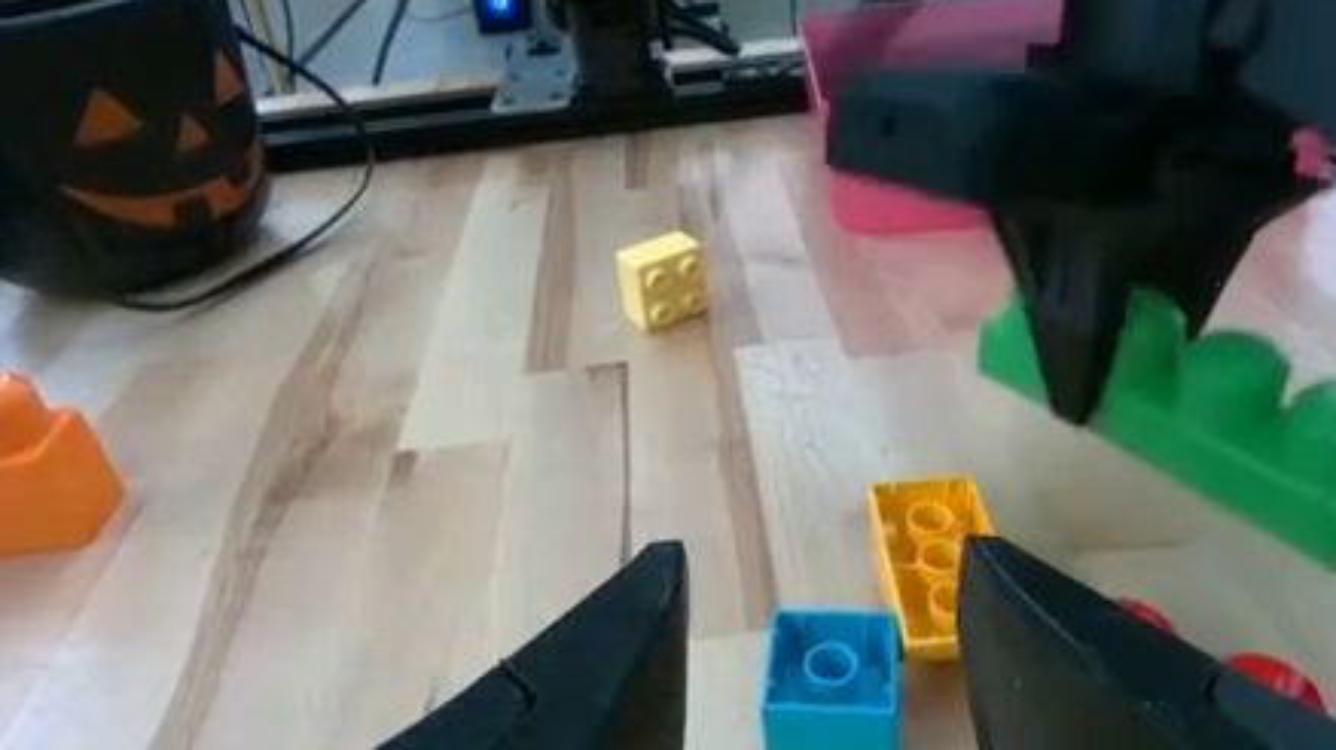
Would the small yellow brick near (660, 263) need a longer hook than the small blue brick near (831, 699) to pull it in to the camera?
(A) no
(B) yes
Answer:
B
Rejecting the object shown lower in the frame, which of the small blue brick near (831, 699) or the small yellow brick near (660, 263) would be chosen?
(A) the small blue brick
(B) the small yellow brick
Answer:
B
